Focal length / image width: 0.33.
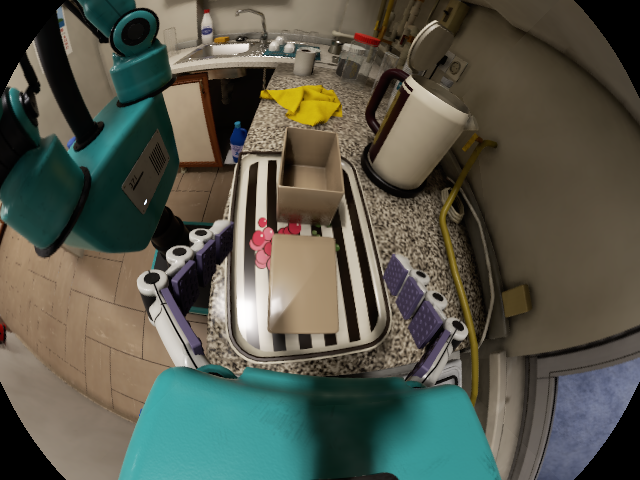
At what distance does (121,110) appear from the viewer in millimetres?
250

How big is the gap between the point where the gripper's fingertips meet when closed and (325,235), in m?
0.210

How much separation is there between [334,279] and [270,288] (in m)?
0.094

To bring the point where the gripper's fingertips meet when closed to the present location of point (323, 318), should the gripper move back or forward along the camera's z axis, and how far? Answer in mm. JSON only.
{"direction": "forward", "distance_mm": 130}

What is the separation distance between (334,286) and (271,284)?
9.1 cm

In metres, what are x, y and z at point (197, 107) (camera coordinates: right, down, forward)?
(-0.690, -0.747, 0.882)

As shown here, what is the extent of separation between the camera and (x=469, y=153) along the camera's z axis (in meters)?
0.440

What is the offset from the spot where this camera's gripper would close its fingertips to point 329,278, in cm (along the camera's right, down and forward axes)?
(1.9, 4.8, 15.7)

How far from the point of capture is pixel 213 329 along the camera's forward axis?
10.33 inches

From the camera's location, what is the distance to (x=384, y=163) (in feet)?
1.307

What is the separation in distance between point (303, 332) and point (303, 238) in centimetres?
14.1

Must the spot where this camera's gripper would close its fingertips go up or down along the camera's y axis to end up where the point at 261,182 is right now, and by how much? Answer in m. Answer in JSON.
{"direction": "up", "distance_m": 0.118}

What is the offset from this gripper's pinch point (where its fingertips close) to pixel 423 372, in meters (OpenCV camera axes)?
(0.044, 0.041, -0.088)

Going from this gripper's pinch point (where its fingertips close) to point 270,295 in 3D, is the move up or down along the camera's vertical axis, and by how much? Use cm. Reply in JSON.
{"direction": "down", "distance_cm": 6.8}

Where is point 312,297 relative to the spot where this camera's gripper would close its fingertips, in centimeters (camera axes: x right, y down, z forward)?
(-0.6, 7.3, 14.0)

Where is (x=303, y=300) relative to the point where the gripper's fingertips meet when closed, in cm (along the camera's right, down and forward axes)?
(-1.8, 7.6, 13.6)

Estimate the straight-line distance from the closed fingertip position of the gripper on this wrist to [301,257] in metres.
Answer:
0.166

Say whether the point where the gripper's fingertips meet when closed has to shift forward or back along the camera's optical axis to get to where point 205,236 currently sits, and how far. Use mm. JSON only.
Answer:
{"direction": "back", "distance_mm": 41}

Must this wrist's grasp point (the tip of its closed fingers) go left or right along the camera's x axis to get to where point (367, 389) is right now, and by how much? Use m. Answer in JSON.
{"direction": "right", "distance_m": 0.017}

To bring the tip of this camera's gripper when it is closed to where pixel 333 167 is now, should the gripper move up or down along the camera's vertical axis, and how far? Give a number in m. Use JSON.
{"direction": "up", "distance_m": 0.134}
